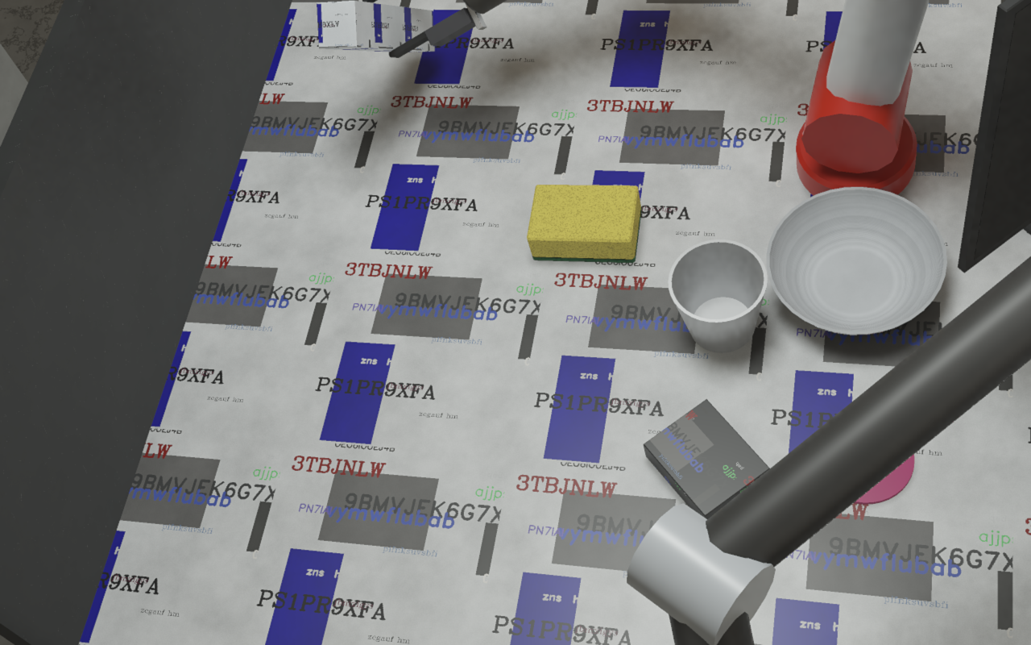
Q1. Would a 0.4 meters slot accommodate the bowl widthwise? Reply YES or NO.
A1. YES

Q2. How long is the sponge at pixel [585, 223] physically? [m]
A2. approx. 0.11 meters

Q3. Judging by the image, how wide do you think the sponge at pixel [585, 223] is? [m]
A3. approx. 0.08 meters

